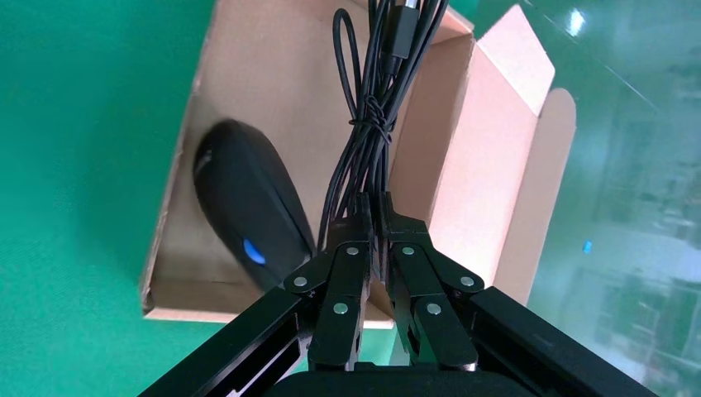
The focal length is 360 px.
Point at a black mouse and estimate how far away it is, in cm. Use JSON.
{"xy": [244, 188], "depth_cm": 20.5}
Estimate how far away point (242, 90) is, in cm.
23.7
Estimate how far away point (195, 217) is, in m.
0.23
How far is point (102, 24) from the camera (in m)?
0.19
